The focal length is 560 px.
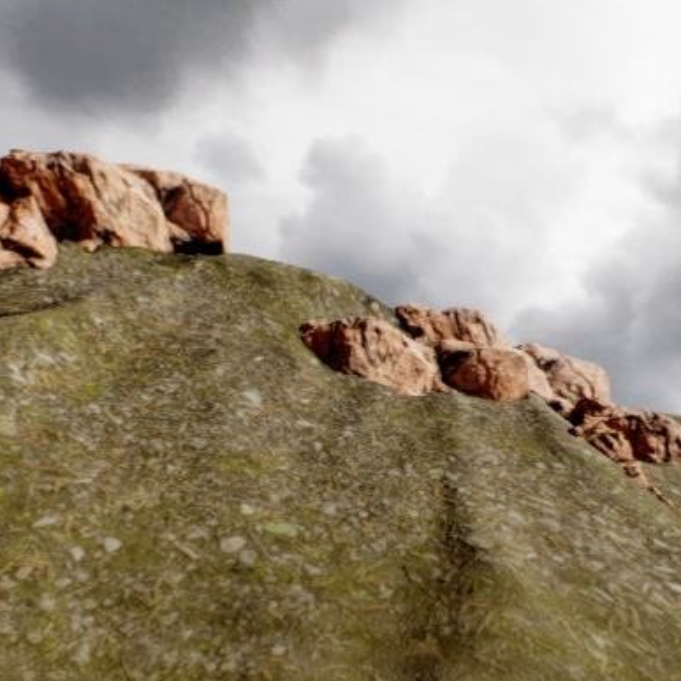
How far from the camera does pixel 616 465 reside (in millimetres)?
43321

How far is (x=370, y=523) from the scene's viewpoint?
31.6m

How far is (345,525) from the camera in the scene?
31.4m

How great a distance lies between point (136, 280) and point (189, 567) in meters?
45.4

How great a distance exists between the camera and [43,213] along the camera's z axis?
238 feet

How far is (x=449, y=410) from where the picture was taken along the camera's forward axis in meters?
49.7

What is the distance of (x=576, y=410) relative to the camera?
182 feet

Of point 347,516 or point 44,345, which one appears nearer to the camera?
point 347,516

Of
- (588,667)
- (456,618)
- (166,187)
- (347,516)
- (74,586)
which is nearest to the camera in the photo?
(588,667)

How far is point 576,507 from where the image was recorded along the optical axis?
1382 inches

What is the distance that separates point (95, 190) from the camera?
7481cm

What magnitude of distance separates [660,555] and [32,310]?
53.2 meters

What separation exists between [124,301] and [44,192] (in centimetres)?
2200

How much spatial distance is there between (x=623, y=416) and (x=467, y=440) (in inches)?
782

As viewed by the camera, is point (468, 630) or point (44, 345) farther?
point (44, 345)

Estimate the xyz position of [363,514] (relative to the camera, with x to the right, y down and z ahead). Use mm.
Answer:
(1420, 10510, 32542)

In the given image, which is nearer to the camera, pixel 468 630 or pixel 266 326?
pixel 468 630

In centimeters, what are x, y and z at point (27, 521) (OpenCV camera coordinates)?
(-1503, 907, 2873)

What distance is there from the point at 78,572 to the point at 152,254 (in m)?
54.0

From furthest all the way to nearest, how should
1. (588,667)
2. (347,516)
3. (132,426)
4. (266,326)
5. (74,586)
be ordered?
(266,326)
(132,426)
(347,516)
(74,586)
(588,667)

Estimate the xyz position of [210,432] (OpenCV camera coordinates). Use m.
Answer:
(-8.72, 6.58, 39.68)

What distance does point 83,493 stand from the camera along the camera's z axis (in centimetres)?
3169

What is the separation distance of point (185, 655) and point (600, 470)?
32834 mm
